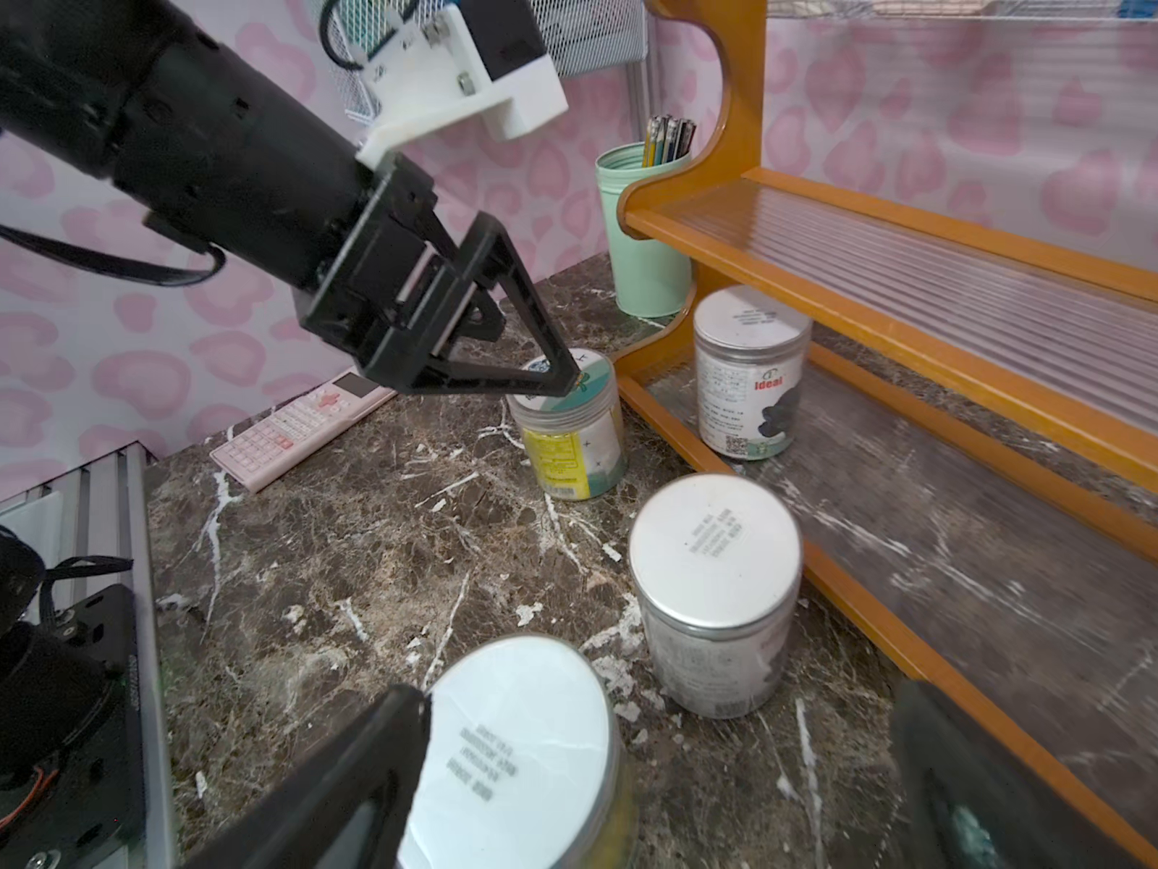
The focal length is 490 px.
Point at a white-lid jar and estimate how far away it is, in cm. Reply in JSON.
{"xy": [573, 426], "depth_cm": 35.0}
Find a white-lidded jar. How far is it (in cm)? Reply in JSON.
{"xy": [713, 538], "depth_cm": 24.0}
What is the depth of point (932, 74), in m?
0.473
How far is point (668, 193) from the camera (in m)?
0.409
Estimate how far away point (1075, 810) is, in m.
0.062
